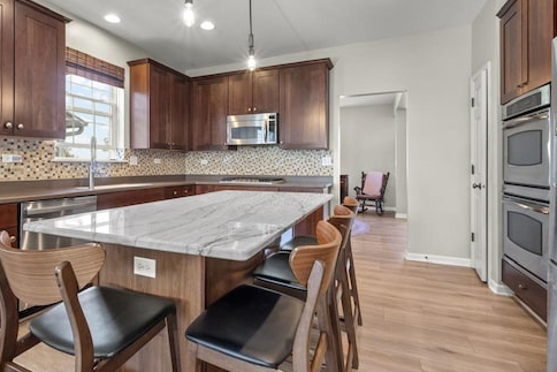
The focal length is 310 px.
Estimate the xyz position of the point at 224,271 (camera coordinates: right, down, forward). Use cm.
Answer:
(-24, 36, 136)

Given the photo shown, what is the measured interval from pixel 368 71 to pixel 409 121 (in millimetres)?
796

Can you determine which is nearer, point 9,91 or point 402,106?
point 9,91

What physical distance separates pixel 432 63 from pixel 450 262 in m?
2.26

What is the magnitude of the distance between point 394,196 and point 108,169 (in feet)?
20.5

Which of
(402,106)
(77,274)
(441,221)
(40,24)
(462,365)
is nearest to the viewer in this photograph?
(77,274)

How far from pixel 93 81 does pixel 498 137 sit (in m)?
4.07

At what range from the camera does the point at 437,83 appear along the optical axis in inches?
148

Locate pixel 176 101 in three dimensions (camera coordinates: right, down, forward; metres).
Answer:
(-1.45, -1.19, 4.20)

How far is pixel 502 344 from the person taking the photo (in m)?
2.18

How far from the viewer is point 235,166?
15.4 ft

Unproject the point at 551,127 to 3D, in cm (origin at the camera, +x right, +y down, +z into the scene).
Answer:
(130, -29, 165)

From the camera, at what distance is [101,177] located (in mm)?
3363

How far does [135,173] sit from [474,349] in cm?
373

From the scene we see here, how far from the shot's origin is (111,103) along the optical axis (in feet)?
11.7

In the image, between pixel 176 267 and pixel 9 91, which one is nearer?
pixel 176 267

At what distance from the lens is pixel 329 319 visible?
3.89 ft

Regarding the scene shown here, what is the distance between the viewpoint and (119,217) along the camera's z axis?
138 cm

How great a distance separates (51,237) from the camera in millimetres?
2200

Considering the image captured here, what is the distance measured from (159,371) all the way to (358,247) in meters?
3.51

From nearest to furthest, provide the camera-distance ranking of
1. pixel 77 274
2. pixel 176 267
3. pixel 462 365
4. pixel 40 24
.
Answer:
1. pixel 77 274
2. pixel 176 267
3. pixel 462 365
4. pixel 40 24

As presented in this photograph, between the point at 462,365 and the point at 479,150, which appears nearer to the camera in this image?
the point at 462,365

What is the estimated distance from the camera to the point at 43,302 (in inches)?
33.5
